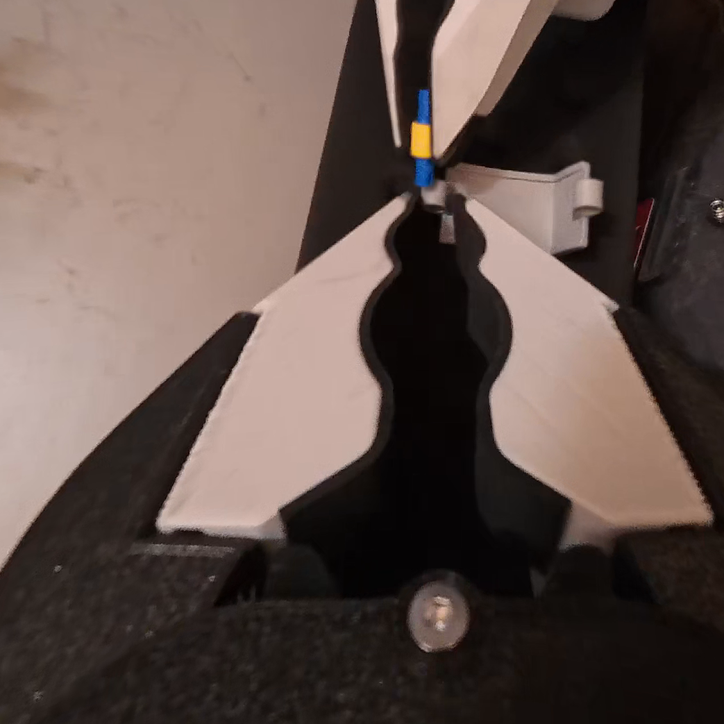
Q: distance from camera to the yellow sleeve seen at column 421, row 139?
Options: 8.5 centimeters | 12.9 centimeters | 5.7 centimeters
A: 12.9 centimeters
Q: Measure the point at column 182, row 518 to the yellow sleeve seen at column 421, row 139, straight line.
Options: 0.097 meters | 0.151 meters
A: 0.097 meters
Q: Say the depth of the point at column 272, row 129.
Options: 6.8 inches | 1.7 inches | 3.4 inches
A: 6.8 inches
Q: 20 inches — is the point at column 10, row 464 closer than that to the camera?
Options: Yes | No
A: Yes
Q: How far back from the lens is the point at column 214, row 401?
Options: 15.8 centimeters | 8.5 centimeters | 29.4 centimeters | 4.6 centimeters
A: 8.5 centimeters
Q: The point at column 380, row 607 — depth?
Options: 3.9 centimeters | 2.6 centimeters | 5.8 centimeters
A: 5.8 centimeters
